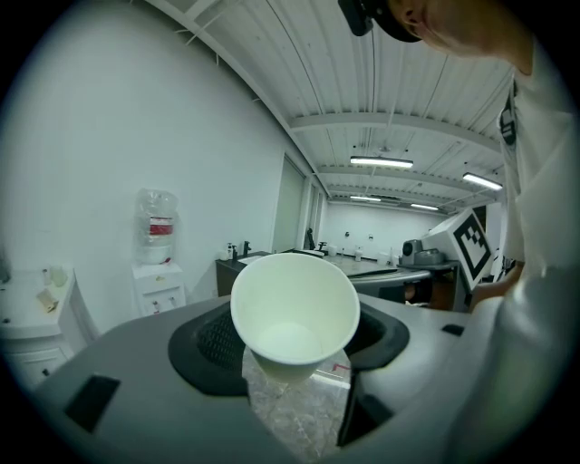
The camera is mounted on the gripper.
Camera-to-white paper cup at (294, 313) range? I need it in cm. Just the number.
8
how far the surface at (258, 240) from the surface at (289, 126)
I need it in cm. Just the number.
180
